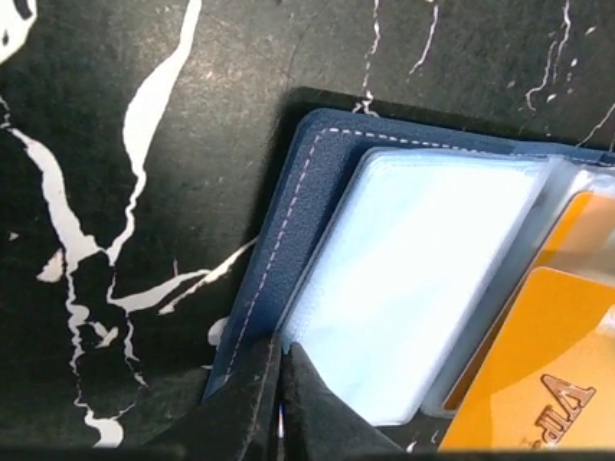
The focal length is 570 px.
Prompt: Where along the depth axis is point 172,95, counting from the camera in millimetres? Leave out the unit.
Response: 101

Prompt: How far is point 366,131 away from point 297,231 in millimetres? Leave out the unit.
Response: 26

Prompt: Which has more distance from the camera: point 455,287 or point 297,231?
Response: point 455,287

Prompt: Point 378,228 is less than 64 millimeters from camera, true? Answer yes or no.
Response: no

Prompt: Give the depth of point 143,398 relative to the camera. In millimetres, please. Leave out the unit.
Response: 139

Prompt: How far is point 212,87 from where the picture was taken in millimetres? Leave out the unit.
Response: 104

